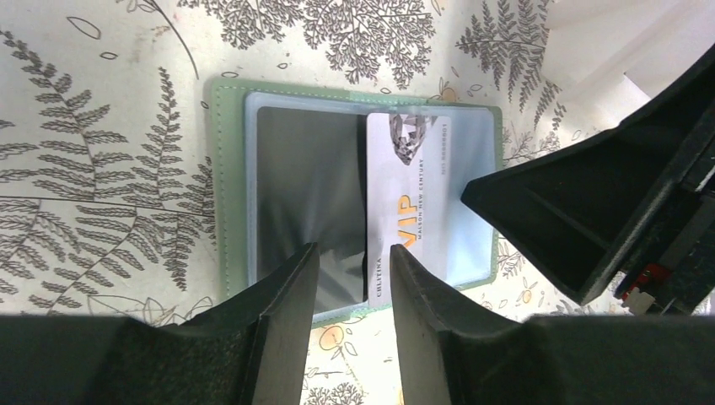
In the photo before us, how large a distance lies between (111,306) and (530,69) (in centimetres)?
24.7

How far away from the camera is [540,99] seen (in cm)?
23.2

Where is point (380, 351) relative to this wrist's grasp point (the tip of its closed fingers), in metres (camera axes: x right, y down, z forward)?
(0.013, 0.056, 0.037)

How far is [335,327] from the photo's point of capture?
0.558ft

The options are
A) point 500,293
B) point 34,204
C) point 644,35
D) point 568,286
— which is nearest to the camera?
point 34,204

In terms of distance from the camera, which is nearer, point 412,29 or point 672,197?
point 672,197

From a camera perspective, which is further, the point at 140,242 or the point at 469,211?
the point at 469,211

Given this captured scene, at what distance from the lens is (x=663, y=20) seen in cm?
16.7

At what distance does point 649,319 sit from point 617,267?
0.117 meters

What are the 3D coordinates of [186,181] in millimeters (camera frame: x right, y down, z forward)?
(-62, -9, 130)

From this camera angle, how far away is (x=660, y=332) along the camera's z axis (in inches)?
1.31

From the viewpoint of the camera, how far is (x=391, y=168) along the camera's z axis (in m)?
0.168

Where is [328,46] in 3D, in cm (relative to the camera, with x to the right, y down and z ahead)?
(-1.3, -6.7, 15.2)

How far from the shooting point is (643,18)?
0.176m

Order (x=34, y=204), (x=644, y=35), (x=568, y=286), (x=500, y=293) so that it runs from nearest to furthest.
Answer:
1. (x=34, y=204)
2. (x=568, y=286)
3. (x=644, y=35)
4. (x=500, y=293)

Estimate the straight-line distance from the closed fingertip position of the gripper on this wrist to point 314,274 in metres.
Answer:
0.020

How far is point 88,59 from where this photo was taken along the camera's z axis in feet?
0.366

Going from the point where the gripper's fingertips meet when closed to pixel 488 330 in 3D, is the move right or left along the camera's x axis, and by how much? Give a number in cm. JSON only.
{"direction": "right", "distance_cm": 2.7}

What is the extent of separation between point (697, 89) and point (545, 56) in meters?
0.129

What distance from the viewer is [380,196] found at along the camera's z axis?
0.168 meters

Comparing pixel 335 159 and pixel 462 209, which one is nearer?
pixel 335 159

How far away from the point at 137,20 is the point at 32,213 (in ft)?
0.224

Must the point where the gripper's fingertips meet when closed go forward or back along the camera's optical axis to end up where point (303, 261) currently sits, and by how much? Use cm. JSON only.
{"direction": "back", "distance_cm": 2.9}

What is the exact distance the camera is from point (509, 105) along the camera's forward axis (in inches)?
8.54

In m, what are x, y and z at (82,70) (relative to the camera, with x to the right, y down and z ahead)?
(-0.086, -0.042, 0.111)

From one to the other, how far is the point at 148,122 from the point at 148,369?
10.9 cm

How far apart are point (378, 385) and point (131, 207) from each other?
5.63 inches
